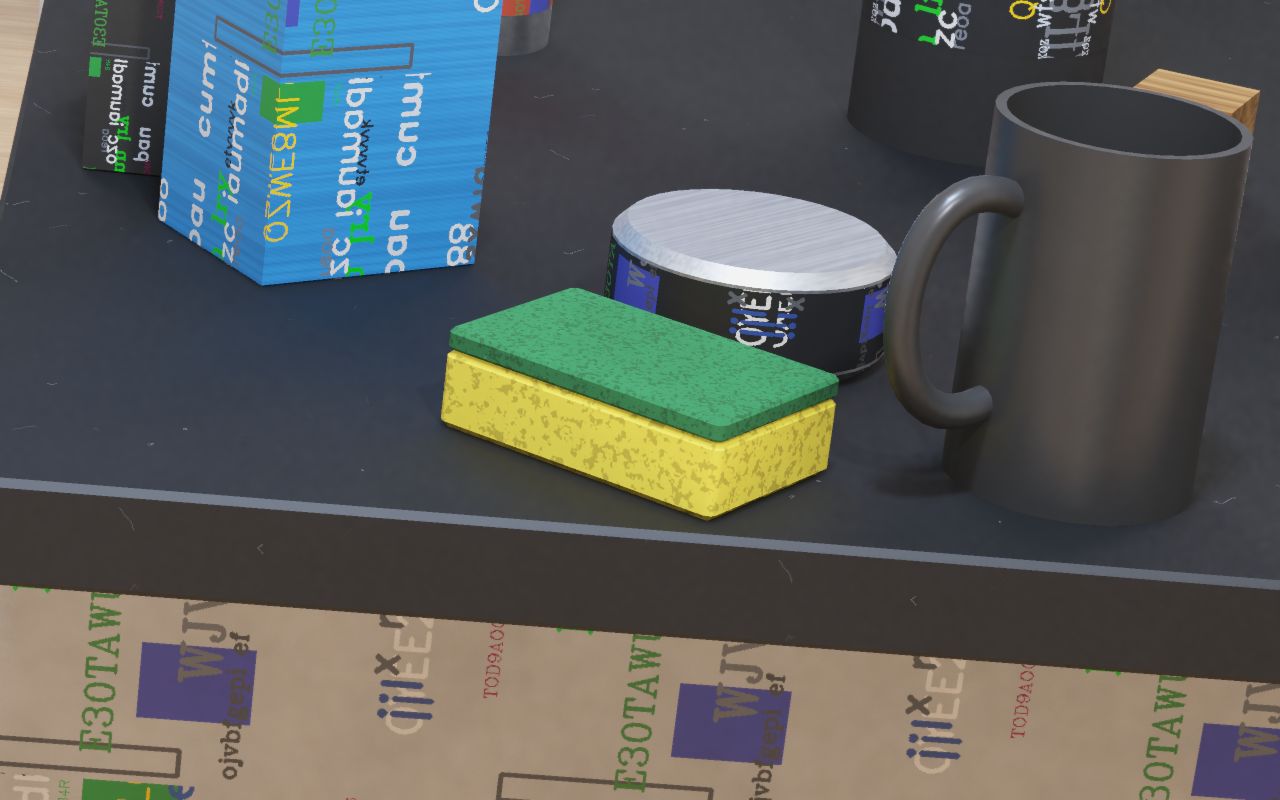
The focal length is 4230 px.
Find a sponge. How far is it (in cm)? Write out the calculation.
Position in the image: (639, 401)
Opposite edges: (449, 339), (826, 466)
Span in pixels = sqrt((826 - 449)^2 + (466 - 339)^2) = 398 px
True span ≈ 10.9 cm
Depth = focal length * true span / span in pixels = 4230 * 10.9 / 398 = 115.8 cm
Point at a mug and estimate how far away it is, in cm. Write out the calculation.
Position in the image: (1080, 301)
Opposite edges: (1019, 512), (1093, 83)
Span in pixels = sqrt((1093 - 1019)^2 + (512 - 83)^2) = 435 px
True span ≈ 12.4 cm
Depth = focal length * true span / span in pixels = 4230 * 12.4 / 435 = 120.6 cm
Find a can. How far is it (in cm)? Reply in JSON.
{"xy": [757, 273], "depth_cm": 121.3}
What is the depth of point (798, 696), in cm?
189.7
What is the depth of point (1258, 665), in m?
1.134
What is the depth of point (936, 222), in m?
1.119
